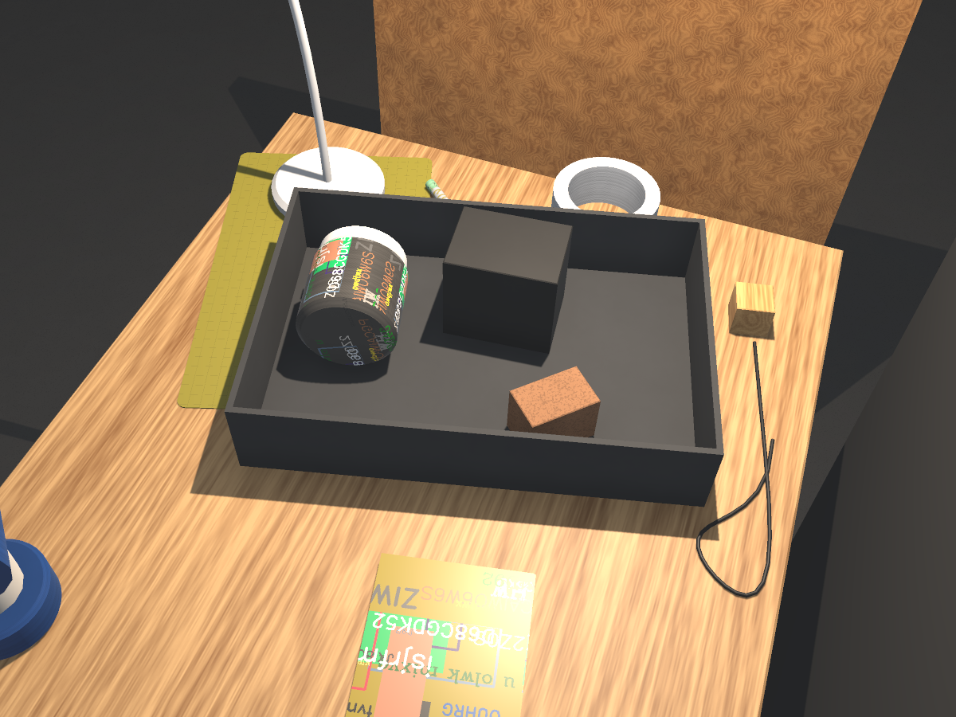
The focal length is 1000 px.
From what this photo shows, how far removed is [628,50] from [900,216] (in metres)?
1.245

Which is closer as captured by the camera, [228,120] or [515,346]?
[515,346]

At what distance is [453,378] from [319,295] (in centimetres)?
14.0

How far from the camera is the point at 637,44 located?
1.196 meters

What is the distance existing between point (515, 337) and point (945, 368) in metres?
0.370

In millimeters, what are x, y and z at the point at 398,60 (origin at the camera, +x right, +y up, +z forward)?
(-106, 397, 1334)

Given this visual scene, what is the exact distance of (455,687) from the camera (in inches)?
27.60

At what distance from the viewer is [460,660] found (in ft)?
2.341

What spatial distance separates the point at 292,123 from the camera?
1111mm

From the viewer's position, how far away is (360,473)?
816 mm

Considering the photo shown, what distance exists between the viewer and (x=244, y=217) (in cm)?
101.1

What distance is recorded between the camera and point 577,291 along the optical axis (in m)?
0.953

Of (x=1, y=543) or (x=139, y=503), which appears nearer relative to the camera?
(x=1, y=543)

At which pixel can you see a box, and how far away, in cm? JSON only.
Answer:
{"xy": [554, 405], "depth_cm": 80.5}

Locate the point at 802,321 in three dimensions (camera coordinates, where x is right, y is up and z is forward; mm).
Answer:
(305, 35, 942)

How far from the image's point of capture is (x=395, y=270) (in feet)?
2.853

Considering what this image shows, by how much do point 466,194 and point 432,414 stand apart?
0.288 meters

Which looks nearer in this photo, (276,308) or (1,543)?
(1,543)
